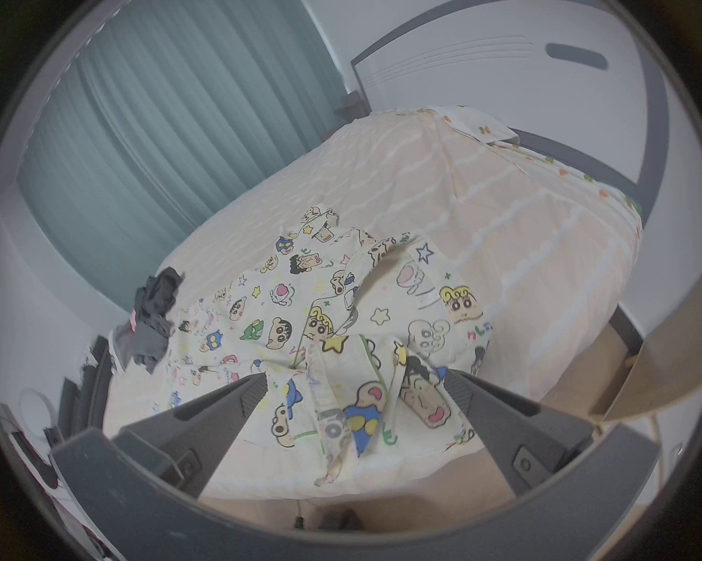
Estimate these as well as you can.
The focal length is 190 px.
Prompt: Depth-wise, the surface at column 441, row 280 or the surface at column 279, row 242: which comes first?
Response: The surface at column 441, row 280 is closer to the camera.

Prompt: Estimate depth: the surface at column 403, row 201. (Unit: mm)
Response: Close to 328mm.

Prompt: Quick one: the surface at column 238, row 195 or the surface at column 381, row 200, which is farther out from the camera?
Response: My answer is the surface at column 238, row 195.

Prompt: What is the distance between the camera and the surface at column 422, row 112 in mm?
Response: The depth is 388mm.

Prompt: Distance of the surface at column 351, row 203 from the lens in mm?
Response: I'd estimate 399mm.

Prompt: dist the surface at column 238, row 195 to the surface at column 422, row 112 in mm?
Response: 1547mm or so.

